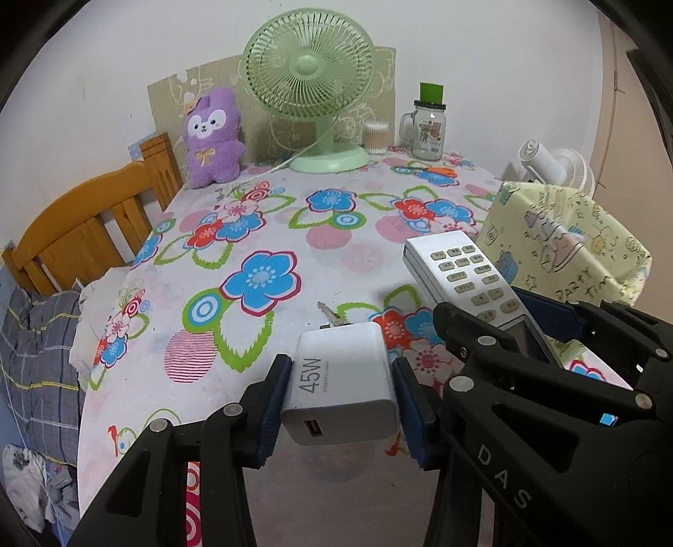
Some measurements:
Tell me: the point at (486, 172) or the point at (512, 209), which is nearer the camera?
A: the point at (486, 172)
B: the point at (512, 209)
B: the point at (512, 209)
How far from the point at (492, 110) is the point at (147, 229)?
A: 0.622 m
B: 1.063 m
B: 1.063 m
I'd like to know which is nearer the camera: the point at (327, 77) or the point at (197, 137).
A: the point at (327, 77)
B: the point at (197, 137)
A: the point at (327, 77)
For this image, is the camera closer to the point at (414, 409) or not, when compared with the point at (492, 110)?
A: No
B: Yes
B: Yes
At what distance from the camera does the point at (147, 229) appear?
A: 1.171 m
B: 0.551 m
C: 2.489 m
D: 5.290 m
B: 0.551 m
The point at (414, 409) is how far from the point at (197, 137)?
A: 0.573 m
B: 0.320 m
A: 0.573 m
